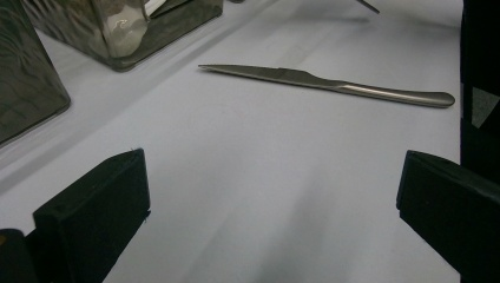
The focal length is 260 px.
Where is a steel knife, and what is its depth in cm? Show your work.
Location: (330, 86)
Edges: (204, 64), (454, 102)
Size in the image = sqrt((454 - 204)**2 + (102 - 64)**2) = 253 px
True size ~ 22.7 cm
Depth = focal length * true size / size in the image = 260 * 22.7 / 253 = 23.3 cm
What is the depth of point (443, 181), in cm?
6.7
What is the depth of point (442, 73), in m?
0.272
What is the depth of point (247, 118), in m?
0.197
